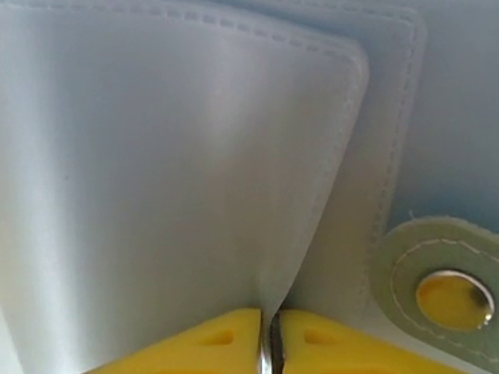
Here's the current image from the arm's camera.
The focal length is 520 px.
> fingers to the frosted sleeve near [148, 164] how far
1.5 in.
